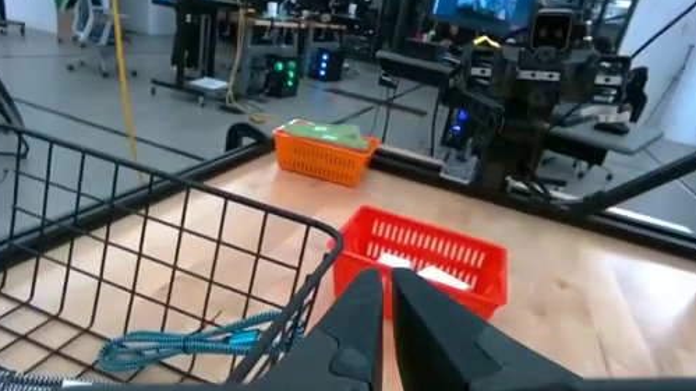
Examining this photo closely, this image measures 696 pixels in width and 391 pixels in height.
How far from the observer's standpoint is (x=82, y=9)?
462.9 centimetres

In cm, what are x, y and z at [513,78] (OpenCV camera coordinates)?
(20.4, -14.3, 56.0)

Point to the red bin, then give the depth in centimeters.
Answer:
[421, 249], 46.5 centimeters

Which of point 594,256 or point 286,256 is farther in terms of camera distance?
point 594,256

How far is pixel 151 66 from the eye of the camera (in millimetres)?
4708

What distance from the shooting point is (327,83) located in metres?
5.357

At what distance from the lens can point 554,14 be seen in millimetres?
561

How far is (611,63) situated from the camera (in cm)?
54.2

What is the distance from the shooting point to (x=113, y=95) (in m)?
3.839

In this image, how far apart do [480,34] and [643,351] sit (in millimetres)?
1328

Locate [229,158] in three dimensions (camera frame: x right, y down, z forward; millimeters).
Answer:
(-174, -54, 660)

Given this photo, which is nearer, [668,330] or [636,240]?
[668,330]

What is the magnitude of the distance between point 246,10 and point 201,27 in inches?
17.37

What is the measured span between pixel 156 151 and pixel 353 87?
2.953 meters

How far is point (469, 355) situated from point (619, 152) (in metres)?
1.219

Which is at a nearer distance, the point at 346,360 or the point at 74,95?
the point at 346,360

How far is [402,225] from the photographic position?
1.536 feet

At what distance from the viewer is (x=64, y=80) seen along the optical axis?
399.5cm
